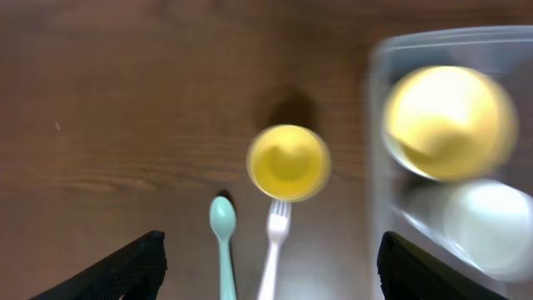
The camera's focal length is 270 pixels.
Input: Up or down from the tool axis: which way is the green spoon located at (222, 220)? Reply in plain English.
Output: In the gripper frame, the vertical direction toward the green spoon located at (222, 220) is down.
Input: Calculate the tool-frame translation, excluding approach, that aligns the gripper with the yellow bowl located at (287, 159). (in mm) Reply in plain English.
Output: In the gripper's frame, pointing the fingers straight at the yellow bowl located at (287, 159) calls for a shift of 21 millimetres right and 63 millimetres down.
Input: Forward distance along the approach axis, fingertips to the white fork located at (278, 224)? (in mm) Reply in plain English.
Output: Measured along the approach axis, the fingertips are short of the white fork located at (278, 224) by 200 millimetres.
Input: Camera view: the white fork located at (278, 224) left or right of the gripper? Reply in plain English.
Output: Relative to my fingers, the white fork located at (278, 224) is on my right.
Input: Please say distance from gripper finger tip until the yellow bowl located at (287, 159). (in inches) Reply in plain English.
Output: The yellow bowl located at (287, 159) lies roughly 7.7 inches from the fingertips.
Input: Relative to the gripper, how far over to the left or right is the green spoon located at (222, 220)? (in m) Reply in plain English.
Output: The sideways correction needed to align the end effector with the green spoon located at (222, 220) is 0.059 metres left.
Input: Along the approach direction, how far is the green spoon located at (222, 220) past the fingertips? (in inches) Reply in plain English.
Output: The green spoon located at (222, 220) lies ahead of the gripper tips, along the gripper axis, by 8.0 inches.
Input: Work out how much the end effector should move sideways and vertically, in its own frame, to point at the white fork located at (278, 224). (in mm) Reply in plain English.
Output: The sideways and vertical offset from the gripper's axis to the white fork located at (278, 224) is 14 millimetres right and 167 millimetres down.
